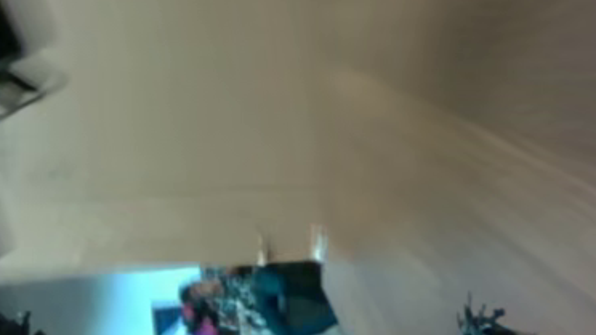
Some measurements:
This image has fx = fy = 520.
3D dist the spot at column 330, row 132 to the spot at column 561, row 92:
46.8 centimetres
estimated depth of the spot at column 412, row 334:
53.8 centimetres
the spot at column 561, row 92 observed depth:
31.2 centimetres
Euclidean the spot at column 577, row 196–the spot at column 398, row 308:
30.0 centimetres
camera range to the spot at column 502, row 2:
35.6 centimetres
